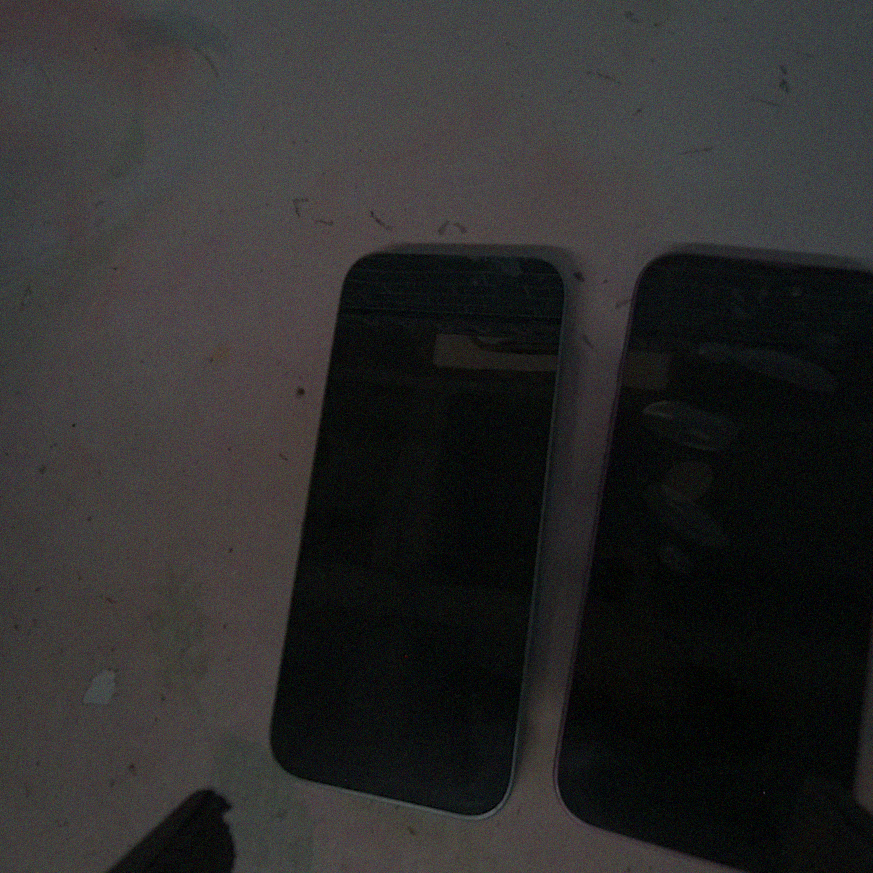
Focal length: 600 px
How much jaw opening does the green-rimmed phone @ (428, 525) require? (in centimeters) 6.9 cm
